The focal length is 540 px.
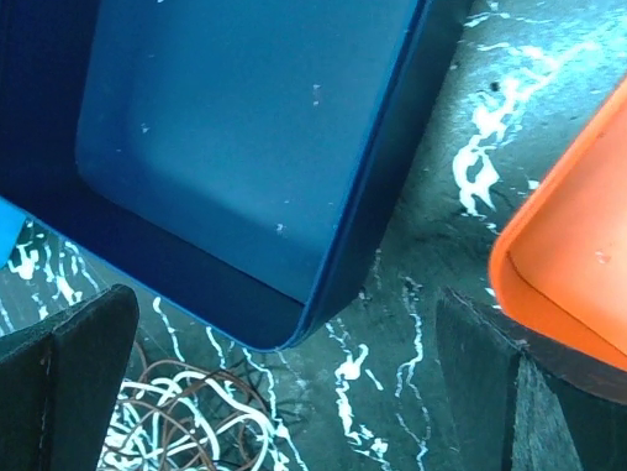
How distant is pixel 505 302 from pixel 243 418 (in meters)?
0.16

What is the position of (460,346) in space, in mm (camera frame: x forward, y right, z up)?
(125, 34, -26)

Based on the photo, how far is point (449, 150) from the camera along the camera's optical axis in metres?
0.22

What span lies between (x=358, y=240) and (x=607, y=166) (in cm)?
9.3

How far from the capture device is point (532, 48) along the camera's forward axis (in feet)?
0.65

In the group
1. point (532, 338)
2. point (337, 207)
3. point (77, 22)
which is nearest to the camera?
point (532, 338)

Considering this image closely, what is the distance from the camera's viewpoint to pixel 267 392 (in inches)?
10.95

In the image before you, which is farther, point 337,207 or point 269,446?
point 269,446

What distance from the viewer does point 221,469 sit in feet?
0.96

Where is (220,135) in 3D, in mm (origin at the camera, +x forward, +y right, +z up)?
(260, -45, 49)

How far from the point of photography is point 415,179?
0.23 meters

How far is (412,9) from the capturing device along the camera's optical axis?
158 mm

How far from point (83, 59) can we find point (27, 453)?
241mm

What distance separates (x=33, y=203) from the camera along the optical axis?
25.6cm

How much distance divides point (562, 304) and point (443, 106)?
9.0 cm

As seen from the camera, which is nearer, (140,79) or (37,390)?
(37,390)

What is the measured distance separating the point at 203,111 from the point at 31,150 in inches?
3.68

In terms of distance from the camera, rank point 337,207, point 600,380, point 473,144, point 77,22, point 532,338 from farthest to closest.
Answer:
point 77,22 → point 337,207 → point 473,144 → point 532,338 → point 600,380

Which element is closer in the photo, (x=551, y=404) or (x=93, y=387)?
(x=551, y=404)

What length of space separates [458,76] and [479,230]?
62 millimetres

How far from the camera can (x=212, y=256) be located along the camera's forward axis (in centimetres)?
27.5

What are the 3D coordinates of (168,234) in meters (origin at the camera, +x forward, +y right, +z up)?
(0.282, -0.077, 0.001)

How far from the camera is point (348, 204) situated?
6.97 inches
